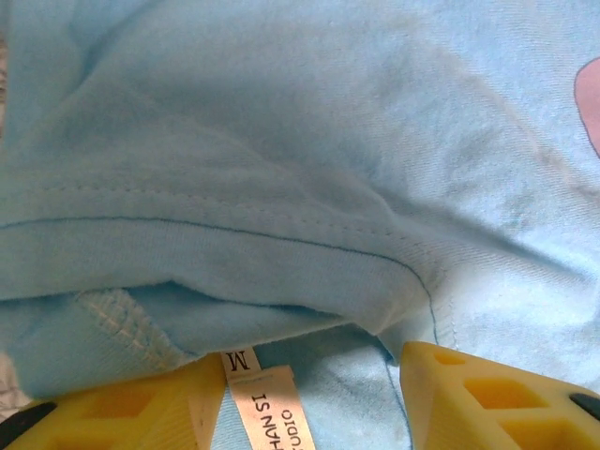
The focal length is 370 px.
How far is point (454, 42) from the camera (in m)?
0.11
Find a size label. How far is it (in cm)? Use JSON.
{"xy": [267, 404], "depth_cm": 10.3}
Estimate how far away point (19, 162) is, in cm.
8.1
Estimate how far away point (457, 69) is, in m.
0.11
